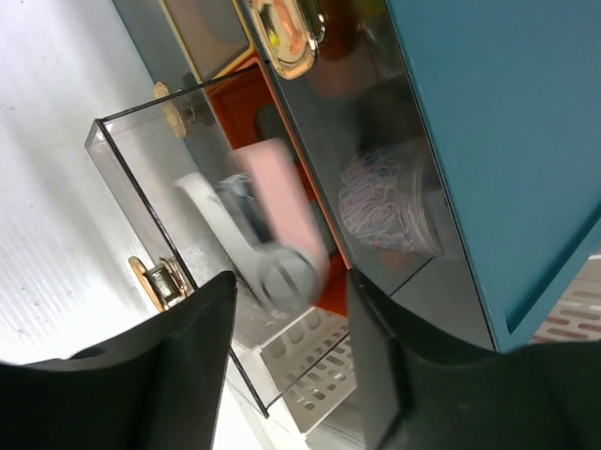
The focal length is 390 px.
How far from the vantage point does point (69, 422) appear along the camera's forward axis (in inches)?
1.96

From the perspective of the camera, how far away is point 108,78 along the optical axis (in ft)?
0.934

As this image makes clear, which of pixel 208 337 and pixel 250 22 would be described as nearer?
pixel 208 337

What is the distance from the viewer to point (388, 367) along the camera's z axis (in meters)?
0.074

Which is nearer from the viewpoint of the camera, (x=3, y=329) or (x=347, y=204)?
(x=347, y=204)

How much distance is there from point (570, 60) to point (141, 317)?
0.323m

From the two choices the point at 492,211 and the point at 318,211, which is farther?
the point at 318,211

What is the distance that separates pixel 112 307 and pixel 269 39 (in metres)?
0.234

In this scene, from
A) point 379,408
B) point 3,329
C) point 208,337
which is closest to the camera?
point 379,408

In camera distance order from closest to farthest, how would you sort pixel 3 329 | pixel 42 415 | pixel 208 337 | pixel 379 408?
pixel 42 415 < pixel 379 408 < pixel 208 337 < pixel 3 329

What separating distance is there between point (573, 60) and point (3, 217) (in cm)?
34.8

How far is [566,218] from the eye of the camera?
0.195 metres

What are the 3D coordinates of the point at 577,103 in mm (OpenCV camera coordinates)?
(145, -64, 199)

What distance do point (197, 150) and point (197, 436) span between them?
0.239 m

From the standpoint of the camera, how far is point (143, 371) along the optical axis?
0.064 meters

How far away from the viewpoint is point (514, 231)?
166 mm

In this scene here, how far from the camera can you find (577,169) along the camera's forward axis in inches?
7.89

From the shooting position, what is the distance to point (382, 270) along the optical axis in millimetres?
198

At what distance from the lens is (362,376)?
10.6cm

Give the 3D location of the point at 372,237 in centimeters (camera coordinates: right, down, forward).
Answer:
(3.6, 0.6, 19.2)

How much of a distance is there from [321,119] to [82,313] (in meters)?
0.227

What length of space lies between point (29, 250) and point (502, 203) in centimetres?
28.8

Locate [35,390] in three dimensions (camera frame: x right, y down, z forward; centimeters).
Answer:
(-3.0, 1.9, 4.4)
